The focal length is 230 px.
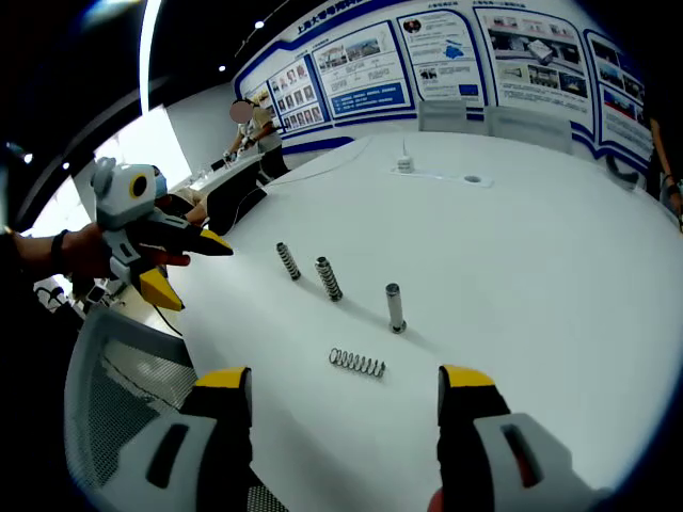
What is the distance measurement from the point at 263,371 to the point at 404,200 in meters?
0.37

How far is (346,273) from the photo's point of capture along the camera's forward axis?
0.960ft

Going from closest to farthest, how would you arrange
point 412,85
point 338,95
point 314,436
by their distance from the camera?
point 314,436 < point 412,85 < point 338,95

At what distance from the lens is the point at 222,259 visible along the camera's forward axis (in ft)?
1.39

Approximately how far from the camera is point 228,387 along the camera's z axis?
0.242 ft

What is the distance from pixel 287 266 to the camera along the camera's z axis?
0.29 m

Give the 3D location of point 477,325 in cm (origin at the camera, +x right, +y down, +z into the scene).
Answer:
(12.8, 6.0, 18.6)

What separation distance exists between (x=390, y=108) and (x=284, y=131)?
205.0cm

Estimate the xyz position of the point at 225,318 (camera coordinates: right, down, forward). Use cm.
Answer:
(-17.4, 7.9, 28.5)

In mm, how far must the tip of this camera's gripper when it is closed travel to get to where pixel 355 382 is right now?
70

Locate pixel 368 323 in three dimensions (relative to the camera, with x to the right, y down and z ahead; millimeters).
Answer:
(23, 62, 225)

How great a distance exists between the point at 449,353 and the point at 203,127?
4.90m

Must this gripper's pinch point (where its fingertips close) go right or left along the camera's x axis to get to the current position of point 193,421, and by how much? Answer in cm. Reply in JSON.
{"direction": "left", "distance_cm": 5.4}

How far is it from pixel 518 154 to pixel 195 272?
98.7 centimetres

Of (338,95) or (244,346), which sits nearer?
(244,346)

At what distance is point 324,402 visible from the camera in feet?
0.56

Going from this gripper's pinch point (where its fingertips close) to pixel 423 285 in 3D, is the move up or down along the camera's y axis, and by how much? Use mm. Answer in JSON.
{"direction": "up", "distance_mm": 38}

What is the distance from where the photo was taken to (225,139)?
3521 mm

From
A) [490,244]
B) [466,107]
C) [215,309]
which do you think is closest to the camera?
[490,244]

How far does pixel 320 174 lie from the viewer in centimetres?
68.2

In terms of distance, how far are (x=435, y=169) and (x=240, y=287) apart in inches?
20.17

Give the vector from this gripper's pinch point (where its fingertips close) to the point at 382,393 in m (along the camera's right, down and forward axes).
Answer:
(0.027, 0.047, 0.041)

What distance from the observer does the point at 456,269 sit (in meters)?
0.25

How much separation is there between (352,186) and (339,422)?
19.34 inches

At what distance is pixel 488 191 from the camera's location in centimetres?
36.6

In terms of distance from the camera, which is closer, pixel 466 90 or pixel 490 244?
pixel 490 244

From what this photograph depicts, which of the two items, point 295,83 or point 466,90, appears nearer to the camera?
point 466,90
